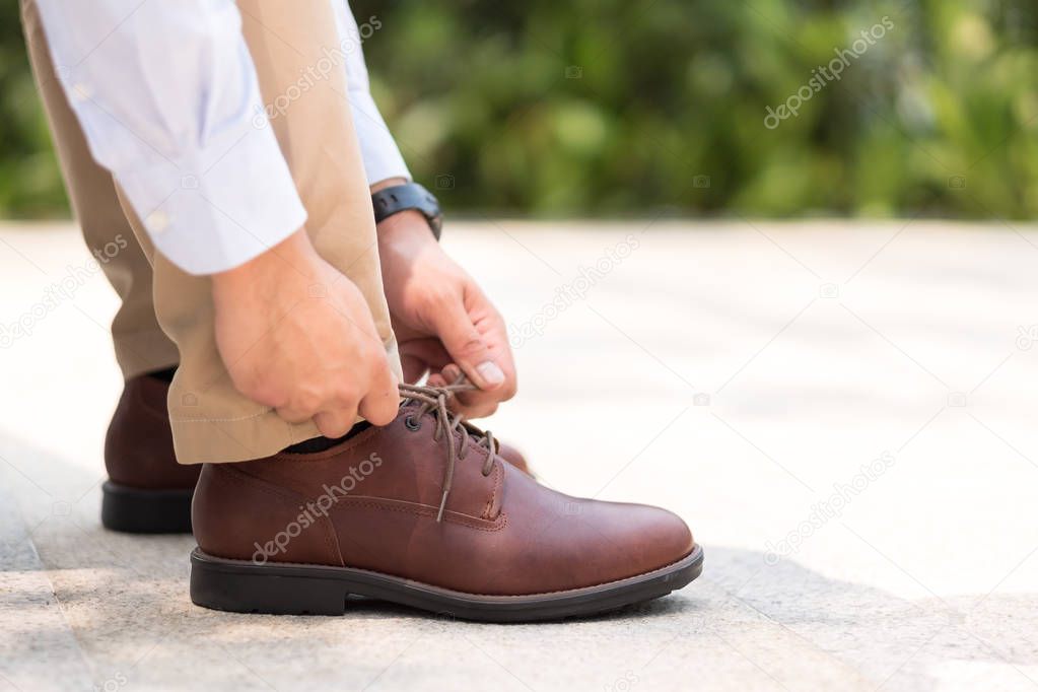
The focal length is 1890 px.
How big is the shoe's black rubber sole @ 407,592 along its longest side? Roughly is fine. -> About 30 cm
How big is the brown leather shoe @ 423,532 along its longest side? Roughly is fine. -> About 30 cm
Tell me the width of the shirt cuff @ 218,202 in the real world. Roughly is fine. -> About 8 cm
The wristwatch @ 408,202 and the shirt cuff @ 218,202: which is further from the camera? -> The wristwatch
